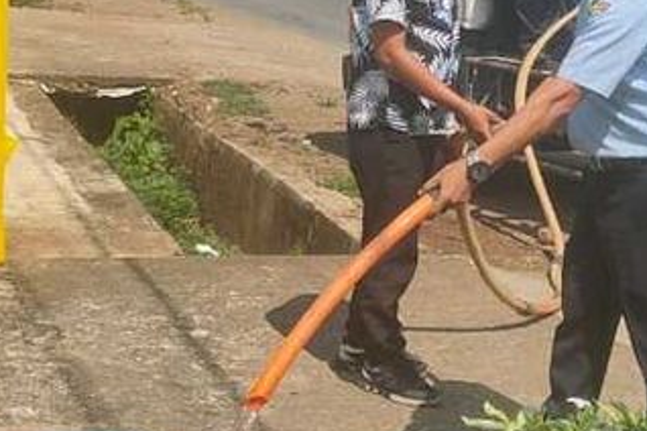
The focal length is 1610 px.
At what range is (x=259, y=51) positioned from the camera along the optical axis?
55.3ft

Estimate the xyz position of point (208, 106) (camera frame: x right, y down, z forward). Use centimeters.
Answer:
(-84, -80, 1179)

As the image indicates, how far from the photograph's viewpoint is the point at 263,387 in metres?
3.45

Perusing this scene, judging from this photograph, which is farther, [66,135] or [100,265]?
[66,135]

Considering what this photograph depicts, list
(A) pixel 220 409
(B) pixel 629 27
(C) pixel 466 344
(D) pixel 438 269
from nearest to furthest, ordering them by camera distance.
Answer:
(B) pixel 629 27
(A) pixel 220 409
(C) pixel 466 344
(D) pixel 438 269

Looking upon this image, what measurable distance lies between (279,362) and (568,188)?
20.2 ft

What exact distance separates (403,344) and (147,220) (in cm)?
282

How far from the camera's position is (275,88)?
13154 mm

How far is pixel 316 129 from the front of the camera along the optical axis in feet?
37.2

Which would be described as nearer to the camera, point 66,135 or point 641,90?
point 641,90

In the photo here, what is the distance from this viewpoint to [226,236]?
10013mm

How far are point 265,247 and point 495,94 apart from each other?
1684 mm

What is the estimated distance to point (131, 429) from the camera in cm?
484

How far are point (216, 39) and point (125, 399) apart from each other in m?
12.8

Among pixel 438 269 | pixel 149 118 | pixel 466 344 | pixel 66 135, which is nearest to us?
pixel 466 344

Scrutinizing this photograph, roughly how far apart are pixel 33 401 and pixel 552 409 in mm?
1668

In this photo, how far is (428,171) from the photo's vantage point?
529 centimetres

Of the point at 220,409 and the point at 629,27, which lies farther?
the point at 220,409

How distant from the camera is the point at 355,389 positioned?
5357 mm

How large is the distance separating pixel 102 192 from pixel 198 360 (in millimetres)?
3171

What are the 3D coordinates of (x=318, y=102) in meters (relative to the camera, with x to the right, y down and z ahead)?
(-0.04, -0.89, 12.73)

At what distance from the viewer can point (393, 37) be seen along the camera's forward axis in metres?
5.01

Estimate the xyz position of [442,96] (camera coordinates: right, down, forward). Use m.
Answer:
(0.36, -0.36, 4.89)
